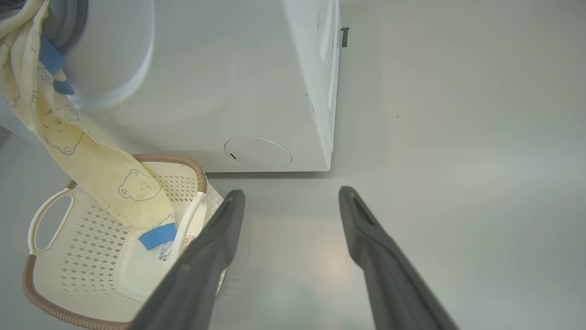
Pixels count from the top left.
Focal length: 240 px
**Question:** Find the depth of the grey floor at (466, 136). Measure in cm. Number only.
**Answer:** 37.8

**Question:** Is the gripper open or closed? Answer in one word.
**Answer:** Open

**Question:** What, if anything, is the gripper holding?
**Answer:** The gripper is not holding anything.

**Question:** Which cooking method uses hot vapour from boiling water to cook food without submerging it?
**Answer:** Steaming

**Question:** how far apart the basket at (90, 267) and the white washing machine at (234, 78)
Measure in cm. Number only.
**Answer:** 42.6

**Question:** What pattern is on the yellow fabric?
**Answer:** Cartoon bear outlines

